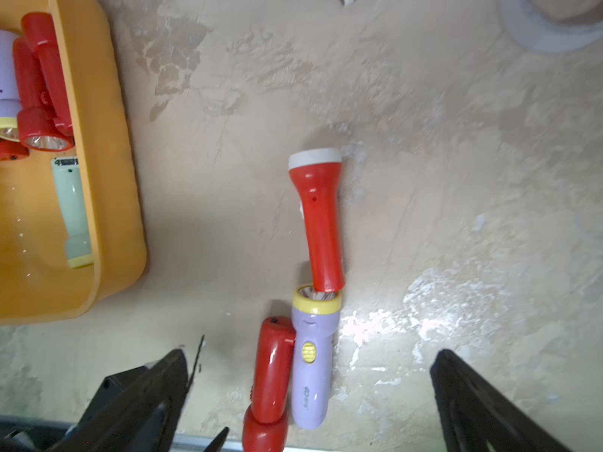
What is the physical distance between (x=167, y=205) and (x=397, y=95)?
27.5cm

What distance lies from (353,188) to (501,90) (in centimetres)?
14.2

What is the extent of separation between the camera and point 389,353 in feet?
0.809

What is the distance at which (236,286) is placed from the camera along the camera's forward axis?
0.292m

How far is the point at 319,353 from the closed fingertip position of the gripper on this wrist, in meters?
0.146

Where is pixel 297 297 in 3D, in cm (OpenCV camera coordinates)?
(-0.3, 6.0, 23.0)

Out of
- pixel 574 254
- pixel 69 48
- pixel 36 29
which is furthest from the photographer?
pixel 36 29

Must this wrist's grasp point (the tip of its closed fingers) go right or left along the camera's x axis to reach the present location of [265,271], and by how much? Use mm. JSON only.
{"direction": "left", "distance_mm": 44}

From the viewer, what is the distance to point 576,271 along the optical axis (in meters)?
0.198

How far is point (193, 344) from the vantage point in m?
0.315

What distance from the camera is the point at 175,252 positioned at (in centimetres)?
31.3

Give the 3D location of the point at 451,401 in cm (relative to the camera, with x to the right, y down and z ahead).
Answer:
(5.1, 5.5, 8.4)

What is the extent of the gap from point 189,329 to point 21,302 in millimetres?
216

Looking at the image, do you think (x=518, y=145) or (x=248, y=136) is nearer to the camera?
(x=518, y=145)

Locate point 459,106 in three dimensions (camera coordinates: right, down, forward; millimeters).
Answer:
(137, -97, 214)

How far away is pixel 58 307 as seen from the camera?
0.286 metres

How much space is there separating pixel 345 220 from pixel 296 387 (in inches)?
6.07

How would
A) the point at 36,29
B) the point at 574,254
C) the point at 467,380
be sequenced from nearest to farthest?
1. the point at 467,380
2. the point at 574,254
3. the point at 36,29

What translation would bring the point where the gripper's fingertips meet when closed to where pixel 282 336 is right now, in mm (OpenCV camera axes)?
(-22, 51, 154)

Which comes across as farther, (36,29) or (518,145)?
(36,29)

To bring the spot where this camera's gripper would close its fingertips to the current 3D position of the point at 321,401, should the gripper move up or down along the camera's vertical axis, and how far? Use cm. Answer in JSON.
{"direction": "down", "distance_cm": 10.3}

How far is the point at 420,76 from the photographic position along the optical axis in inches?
8.70

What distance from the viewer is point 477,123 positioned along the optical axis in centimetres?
21.1

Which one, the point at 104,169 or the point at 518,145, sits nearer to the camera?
the point at 518,145

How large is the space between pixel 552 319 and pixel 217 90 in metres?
0.376

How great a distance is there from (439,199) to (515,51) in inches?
4.88

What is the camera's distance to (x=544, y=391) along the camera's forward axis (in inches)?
8.27
